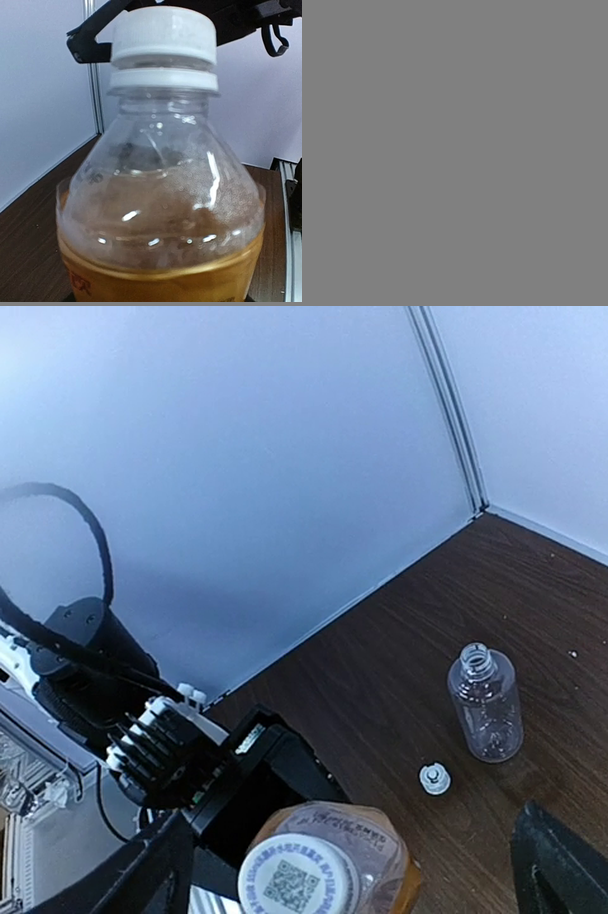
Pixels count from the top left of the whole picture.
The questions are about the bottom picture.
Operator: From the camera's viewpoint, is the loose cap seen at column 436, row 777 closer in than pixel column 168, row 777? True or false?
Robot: false
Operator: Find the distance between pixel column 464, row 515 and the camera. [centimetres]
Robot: 85.0 centimetres
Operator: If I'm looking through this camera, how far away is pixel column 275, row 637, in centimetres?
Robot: 79.4 centimetres
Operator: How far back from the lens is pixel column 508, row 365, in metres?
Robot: 0.532 metres
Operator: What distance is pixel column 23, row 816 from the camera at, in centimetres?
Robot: 74.8 centimetres
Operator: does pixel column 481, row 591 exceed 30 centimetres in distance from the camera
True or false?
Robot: true
